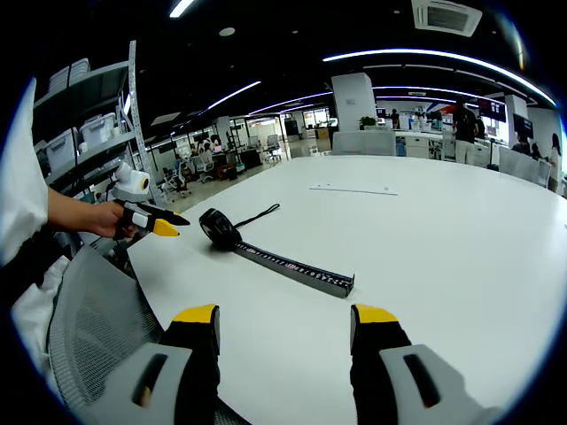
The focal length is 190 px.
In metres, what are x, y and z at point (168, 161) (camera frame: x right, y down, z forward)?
(-3.840, -1.851, 5.014)

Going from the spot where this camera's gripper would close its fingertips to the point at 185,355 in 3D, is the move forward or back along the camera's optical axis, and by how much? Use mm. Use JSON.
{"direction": "back", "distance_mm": 74}

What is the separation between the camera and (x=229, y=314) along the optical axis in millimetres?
235

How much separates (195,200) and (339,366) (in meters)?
3.88

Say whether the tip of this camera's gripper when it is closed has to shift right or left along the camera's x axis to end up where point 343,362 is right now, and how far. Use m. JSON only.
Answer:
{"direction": "right", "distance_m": 0.056}

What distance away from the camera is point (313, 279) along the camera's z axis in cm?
25.8

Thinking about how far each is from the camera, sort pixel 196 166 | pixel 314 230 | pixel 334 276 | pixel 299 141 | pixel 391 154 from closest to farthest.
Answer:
pixel 334 276, pixel 314 230, pixel 391 154, pixel 196 166, pixel 299 141

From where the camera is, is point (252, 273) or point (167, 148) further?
point (167, 148)

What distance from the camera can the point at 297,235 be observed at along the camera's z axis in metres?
0.40

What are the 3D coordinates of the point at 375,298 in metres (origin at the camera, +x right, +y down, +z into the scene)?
(0.118, 0.107, 0.214)

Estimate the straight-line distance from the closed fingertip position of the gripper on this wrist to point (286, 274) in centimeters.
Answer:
16.7

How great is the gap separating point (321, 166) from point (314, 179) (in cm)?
21.8

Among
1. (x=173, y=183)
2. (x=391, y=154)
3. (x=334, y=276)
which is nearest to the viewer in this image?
(x=334, y=276)

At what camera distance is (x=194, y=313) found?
83 mm

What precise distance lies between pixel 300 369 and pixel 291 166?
996 millimetres

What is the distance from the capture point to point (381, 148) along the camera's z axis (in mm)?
991

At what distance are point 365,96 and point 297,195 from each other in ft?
17.47

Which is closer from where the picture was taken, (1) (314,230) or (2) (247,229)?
(1) (314,230)

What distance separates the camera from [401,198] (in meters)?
0.45

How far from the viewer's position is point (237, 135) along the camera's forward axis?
5315mm

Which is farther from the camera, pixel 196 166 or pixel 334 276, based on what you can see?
pixel 196 166

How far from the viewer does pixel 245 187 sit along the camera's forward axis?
82.8 cm

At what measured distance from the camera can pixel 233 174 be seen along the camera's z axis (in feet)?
14.65

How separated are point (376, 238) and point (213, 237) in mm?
333

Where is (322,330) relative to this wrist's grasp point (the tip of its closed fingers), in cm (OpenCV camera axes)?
(3.9, 7.2, 6.7)

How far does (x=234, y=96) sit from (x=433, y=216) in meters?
6.04

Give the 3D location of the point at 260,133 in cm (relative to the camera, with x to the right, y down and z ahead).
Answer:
(-84.4, -266.6, 539.0)
